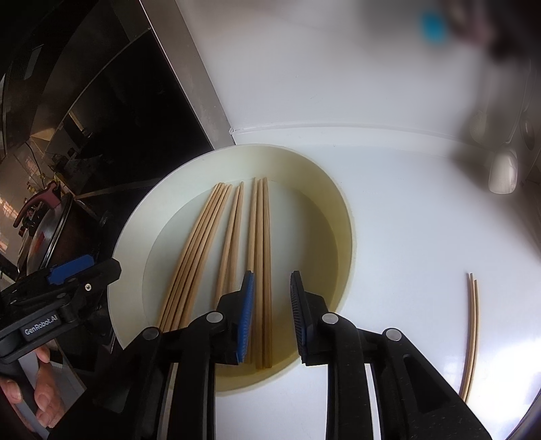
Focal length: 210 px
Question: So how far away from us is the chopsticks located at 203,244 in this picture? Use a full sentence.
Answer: The distance between the lens and the chopsticks located at 203,244 is 25.3 centimetres.

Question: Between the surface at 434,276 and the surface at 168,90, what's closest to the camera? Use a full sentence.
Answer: In the comparison between the surface at 434,276 and the surface at 168,90, the closer to the camera is the surface at 434,276.

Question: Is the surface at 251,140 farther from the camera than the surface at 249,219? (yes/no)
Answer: Yes.

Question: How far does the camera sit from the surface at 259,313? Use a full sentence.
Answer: Measured from the camera, the surface at 259,313 is 19.2 centimetres away.

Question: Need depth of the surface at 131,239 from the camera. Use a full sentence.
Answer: From the viewpoint of this photo, the surface at 131,239 is 24.6 centimetres away.

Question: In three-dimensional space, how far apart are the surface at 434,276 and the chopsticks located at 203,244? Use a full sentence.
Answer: Measured in 3D, the distance from the surface at 434,276 to the chopsticks located at 203,244 is 28.9 centimetres.

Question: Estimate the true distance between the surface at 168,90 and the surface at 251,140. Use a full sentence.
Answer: In the real scene, the surface at 168,90 and the surface at 251,140 are separated by 18.9 centimetres, point to point.

